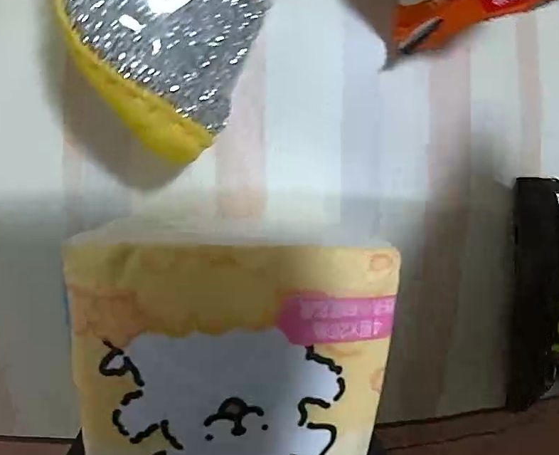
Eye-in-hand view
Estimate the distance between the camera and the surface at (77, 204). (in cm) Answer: 14.7 cm
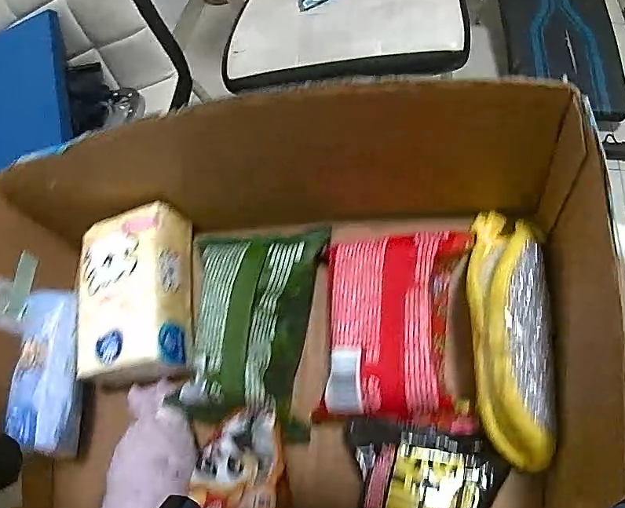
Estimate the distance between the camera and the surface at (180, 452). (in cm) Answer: 22.6 cm
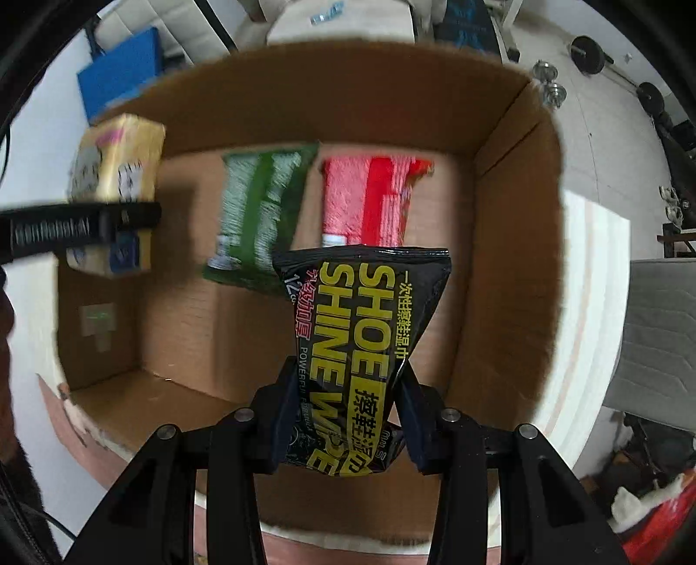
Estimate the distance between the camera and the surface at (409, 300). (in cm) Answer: 9.7 cm
